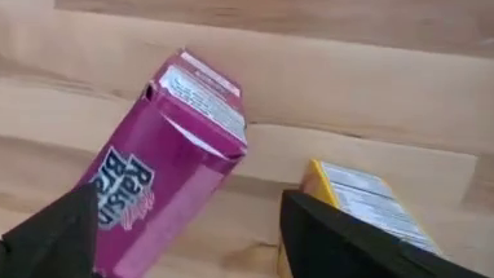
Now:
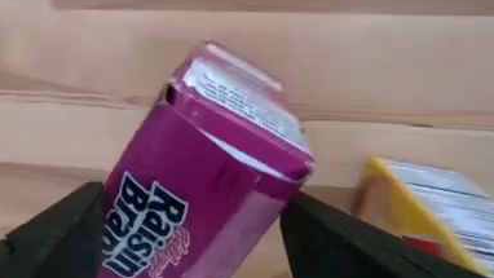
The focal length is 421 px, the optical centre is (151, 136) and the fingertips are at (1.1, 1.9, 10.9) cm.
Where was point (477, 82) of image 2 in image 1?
[402, 103]
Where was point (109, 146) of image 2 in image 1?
[94, 131]
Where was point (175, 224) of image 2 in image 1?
[144, 186]
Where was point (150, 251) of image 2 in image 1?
[124, 206]
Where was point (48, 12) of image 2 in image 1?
[51, 11]
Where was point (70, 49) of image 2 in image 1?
[67, 45]
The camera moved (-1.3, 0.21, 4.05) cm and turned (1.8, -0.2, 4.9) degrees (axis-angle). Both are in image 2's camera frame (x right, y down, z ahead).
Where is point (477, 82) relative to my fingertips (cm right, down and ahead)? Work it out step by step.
Same point in image 1: (402, 103)
Lens distortion: small
Without the rotation = (402, 103) rotated by (-1.8, 0.2, -4.9) degrees = (400, 95)
Disparity in x = 400 − 477 = -77 px
Pixels from centre = 400 − 151 = 249 px
Depth = (focal length × move right − pixels from centre × move ahead) ÷ disparity = (421 × (-1.3) − 249 × 4.05) ÷ (-77) = (-547.3 − 1008.45) ÷ (-77) = -1555.75 ÷ (-77) = 20.2 cm
Right of the camera ≈ 15.8 cm
Down from the camera ≈ -2.7 cm
From the fingertips = (right, down, depth) − fingertips = (15.8, -2.7, 20.2) − (1.1, 1.9, 10.9) = (14.7, -4.6, 9.3) cm
If I closed now, would that point be between the fingertips? no
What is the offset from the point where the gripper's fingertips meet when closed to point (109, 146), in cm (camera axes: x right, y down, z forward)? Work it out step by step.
Same point in image 1: (94, 131)
Lens distortion: small
Without the rotation = (94, 131) rotated by (-1.8, 0.2, -4.9) degrees = (96, 149)
Disparity in x = 96 − 109 = -13 px
Pixels from centre = 96 − 151 = -55 px
Depth = (focal length × move right − pixels from centre × move ahead) ÷ disparity = (421 × (-1.3) − (-55) × 4.05) ÷ (-13) = (-547.3 − (-222.75)) ÷ (-13) = -324.55 ÷ (-13) = 25.0 cm
Right of the camera = (x − centre x) × depth ÷ focal length = (109 − 151) × 25.0 ÷ 421 = -2.5 cm
Down from the camera = (y − centre y) × depth ÷ focal length = (146 − 136) × 25.0 ÷ 421 = 0.6 cm
From the fingertips = (right, down, depth) − fingertips = (-2.5, 0.6, 25.0) − (1.1, 1.9, 10.9) = (-3.6, -1.3, 14.1) cm
If I closed now, would that point be between the fingertips? no
